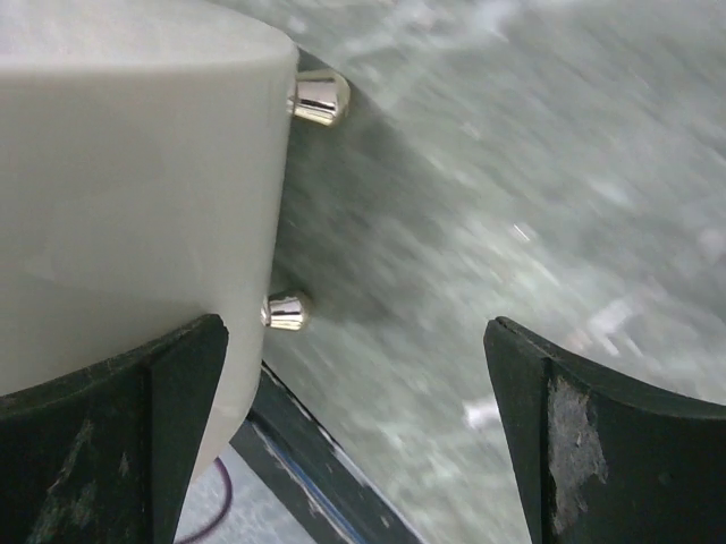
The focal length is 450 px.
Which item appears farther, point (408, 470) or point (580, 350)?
point (408, 470)

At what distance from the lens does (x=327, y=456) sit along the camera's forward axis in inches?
12.87

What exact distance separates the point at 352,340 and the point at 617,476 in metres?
0.205

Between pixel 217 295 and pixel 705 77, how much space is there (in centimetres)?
17.2

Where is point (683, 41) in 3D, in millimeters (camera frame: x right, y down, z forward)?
(96, -70, 136)

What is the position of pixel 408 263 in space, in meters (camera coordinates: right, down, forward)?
(0.019, -0.003, 0.225)

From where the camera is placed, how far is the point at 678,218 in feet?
0.504

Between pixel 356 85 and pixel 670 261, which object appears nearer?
pixel 670 261

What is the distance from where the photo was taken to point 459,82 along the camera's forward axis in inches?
7.02

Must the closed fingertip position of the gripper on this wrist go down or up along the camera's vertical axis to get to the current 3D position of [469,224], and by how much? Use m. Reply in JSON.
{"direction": "up", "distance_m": 0.036}

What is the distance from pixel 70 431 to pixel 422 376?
192 millimetres

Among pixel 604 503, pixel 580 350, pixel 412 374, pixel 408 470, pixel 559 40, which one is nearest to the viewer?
pixel 604 503

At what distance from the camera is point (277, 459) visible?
357 millimetres

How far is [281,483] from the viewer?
0.369m

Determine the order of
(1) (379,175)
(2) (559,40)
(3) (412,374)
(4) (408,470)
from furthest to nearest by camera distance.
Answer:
(4) (408,470), (3) (412,374), (1) (379,175), (2) (559,40)

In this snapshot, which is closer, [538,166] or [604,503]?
[604,503]

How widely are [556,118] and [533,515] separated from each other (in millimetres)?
132

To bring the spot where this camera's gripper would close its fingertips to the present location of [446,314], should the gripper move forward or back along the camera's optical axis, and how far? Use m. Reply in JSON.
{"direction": "forward", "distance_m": 0.074}

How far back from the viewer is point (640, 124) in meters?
0.150

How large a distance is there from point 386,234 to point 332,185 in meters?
0.039

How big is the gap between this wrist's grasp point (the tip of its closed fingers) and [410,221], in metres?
0.080

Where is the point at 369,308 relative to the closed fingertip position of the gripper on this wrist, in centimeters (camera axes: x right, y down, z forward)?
(0.2, 0.6, 10.1)

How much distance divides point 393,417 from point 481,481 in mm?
61

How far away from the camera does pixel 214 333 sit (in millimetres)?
142

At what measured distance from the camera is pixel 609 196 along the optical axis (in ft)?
0.536

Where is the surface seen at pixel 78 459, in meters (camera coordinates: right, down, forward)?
(-0.050, 0.033, 0.076)

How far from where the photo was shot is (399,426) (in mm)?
272
